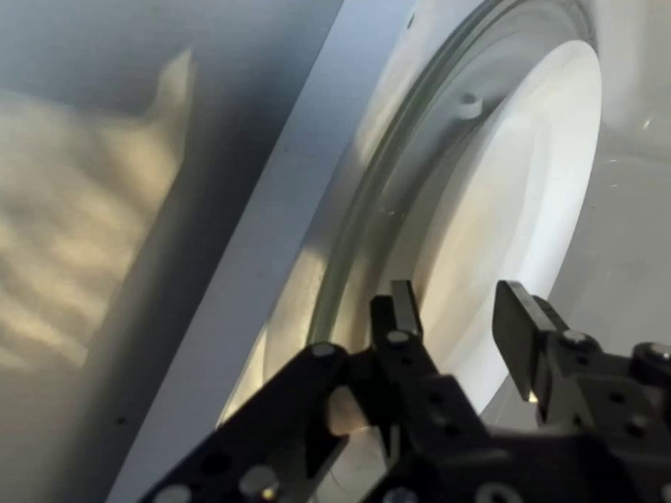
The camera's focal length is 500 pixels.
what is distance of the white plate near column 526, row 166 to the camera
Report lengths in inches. 9.6 inches
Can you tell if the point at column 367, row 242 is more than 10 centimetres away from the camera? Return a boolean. true
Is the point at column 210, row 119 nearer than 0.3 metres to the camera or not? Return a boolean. true
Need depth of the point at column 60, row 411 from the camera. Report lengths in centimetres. 15.1 centimetres
